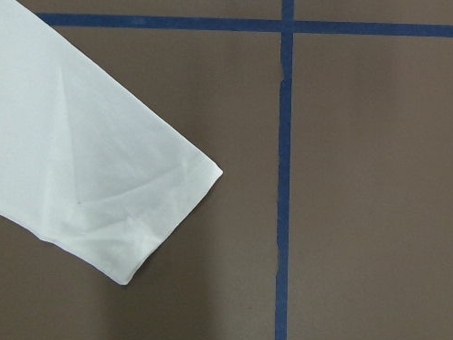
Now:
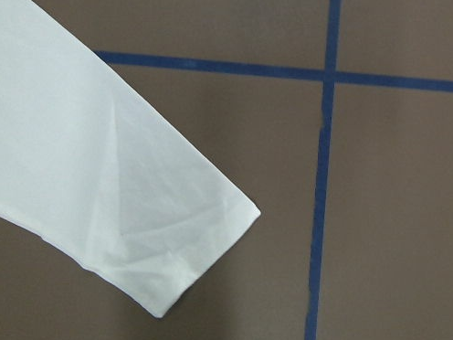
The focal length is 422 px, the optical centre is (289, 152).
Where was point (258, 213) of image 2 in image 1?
[220, 172]
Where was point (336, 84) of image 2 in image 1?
[294, 34]
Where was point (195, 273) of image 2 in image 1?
[158, 237]
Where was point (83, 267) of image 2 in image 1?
[40, 238]
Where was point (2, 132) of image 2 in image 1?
out of view
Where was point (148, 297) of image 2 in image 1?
[110, 265]
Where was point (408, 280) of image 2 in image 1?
[379, 232]
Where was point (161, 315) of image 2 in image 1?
[125, 282]
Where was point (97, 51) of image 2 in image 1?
[40, 14]
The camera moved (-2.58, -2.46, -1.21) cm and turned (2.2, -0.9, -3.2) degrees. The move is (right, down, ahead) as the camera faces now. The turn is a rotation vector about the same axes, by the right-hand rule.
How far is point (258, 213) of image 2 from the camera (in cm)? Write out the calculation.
Same point in image 1: (220, 172)
Lens distortion: small
With the camera's turn undone = (220, 172) rotated by (-2.2, 0.9, 3.2) degrees = (225, 184)
Disparity in x = 225 - 258 = -33 px
Pixels from centre = 225 - 289 = -64 px
Depth = (focal length * move right - pixels from centre * move ahead) / disparity = (422 * (-2.58) - (-64) * (-1.21)) / (-33) = (-1088.76 - 77.44) / (-33) = -1166.2 / (-33) = 35.3 cm
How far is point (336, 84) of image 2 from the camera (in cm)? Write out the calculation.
Same point in image 1: (294, 34)
Lens distortion: small
With the camera's turn undone = (294, 34) rotated by (-2.2, 0.9, 3.2) degrees = (307, 52)
Disparity in y = 52 - 84 = -32 px
Pixels from centre = 52 - 152 = -100 px
Depth = (focal length * move down - pixels from centre * move ahead) / disparity = (422 * (-2.46) - (-100) * (-1.21)) / (-32) = (-1038.12 - 121) / (-32) = -1159.12 / (-32) = 36.2 cm
